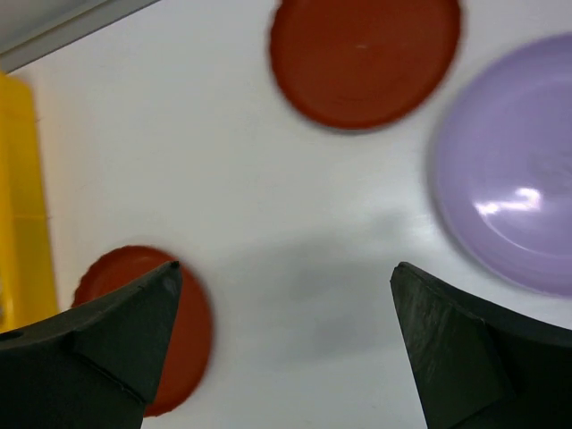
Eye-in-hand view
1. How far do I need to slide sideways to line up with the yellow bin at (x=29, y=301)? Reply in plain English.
That's 275 millimetres to the left.
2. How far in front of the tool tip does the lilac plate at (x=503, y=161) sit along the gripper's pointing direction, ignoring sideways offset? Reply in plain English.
143 millimetres in the pointing direction.
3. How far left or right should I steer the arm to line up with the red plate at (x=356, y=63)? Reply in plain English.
It's 65 millimetres to the right.
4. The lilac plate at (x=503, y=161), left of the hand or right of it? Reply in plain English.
Right, I think.
